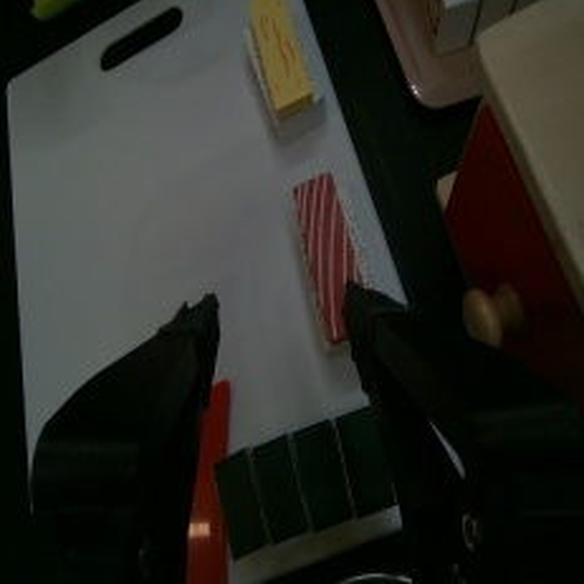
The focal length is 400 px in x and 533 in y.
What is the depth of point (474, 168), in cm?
18.1
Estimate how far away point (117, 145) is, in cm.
32.0
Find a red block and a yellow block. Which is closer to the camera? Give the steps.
Red block: pixel (329, 254), depth ≈ 22.4 cm
Yellow block: pixel (281, 56), depth ≈ 26.1 cm
Depths: 22.4 < 26.1
Answer: red block
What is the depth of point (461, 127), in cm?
25.7
